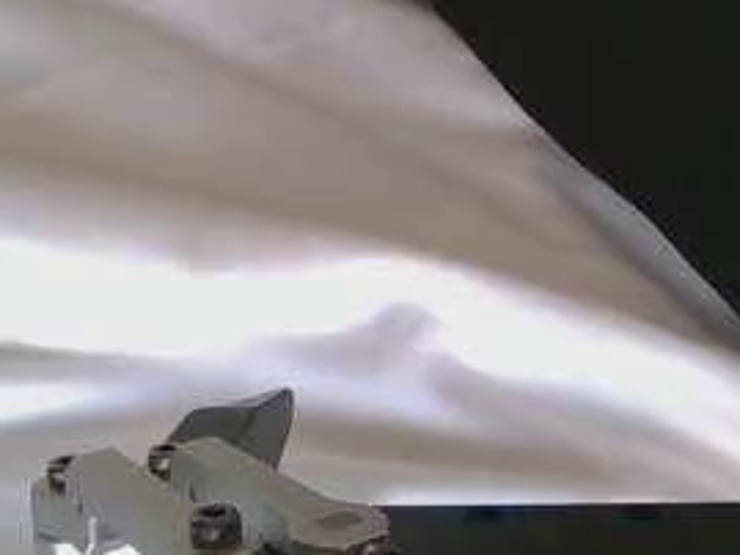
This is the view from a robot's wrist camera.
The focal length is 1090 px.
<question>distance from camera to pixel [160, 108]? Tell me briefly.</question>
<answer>The range from the camera to pixel [160, 108] is 331 mm.</answer>
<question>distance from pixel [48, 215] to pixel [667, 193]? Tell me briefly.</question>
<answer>From pixel [48, 215] to pixel [667, 193] it is 168 mm.</answer>
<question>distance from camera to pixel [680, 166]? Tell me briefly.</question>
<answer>The camera is separated from pixel [680, 166] by 312 mm.</answer>
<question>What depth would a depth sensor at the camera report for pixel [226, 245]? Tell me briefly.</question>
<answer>The depth of pixel [226, 245] is 282 mm.</answer>
